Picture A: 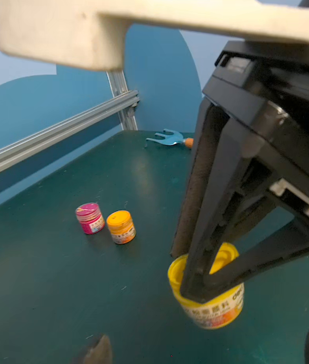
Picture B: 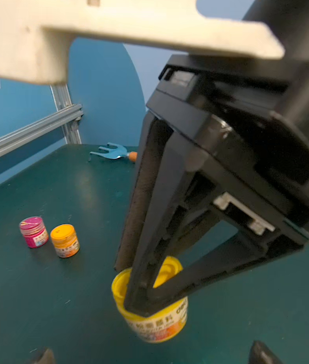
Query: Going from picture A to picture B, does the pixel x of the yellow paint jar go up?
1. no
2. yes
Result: 1. no
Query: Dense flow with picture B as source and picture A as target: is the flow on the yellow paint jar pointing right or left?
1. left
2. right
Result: 2. right
